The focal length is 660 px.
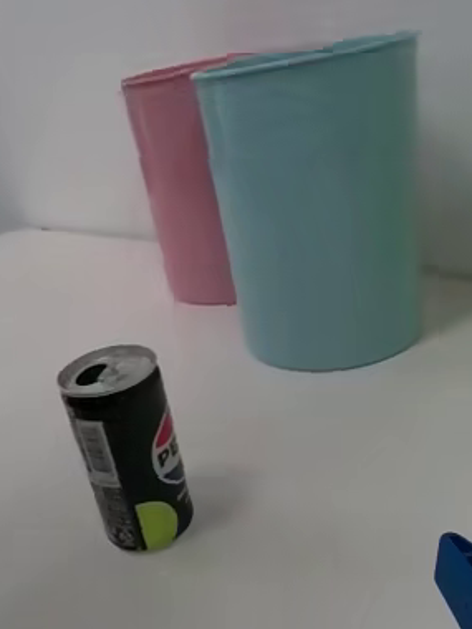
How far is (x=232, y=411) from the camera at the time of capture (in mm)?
472

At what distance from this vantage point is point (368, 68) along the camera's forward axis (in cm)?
42.5

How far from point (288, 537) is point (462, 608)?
22.3cm

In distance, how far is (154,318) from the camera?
0.666 m

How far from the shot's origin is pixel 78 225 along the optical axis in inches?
41.51

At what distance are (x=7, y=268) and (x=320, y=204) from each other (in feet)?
2.041

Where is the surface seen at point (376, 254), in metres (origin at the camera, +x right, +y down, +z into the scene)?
(0.099, -0.042, 0.476)

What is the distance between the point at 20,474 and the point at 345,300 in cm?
26.3

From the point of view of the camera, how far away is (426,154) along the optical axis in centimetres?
62.4

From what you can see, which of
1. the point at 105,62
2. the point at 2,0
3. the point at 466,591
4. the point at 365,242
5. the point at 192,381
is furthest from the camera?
the point at 2,0

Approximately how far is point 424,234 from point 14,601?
50.2 centimetres

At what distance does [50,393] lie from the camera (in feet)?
1.793

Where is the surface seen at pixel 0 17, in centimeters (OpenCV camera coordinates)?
(-34.6, -43.7, 97.4)

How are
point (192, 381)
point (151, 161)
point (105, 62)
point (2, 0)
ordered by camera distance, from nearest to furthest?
point (192, 381), point (151, 161), point (105, 62), point (2, 0)

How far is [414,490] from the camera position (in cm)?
36.3

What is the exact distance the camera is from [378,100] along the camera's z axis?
0.436 meters

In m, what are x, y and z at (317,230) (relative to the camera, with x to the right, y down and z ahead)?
(0.056, -0.057, 0.465)

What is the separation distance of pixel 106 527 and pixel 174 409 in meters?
0.149

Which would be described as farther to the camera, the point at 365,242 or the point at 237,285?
the point at 237,285

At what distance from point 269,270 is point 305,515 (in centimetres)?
19.8

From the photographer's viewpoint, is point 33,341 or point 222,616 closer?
point 222,616

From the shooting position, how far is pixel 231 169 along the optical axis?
0.476m

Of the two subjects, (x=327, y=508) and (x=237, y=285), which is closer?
(x=327, y=508)
